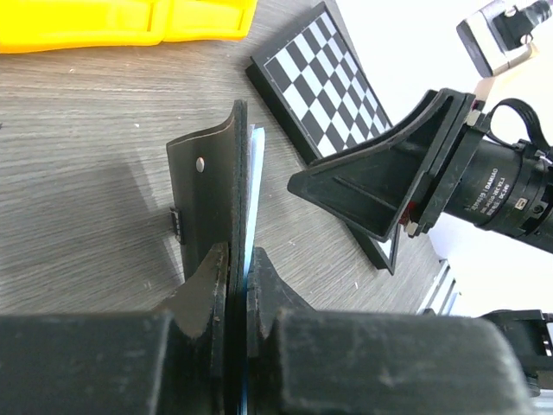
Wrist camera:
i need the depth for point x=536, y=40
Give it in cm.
about 23.4 cm
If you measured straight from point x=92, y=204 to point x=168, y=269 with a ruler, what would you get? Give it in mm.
about 65 mm
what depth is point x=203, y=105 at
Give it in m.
about 0.327 m
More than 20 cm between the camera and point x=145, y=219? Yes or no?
yes
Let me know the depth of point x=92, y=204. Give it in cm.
about 21.6 cm
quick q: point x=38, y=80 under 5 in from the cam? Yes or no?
no
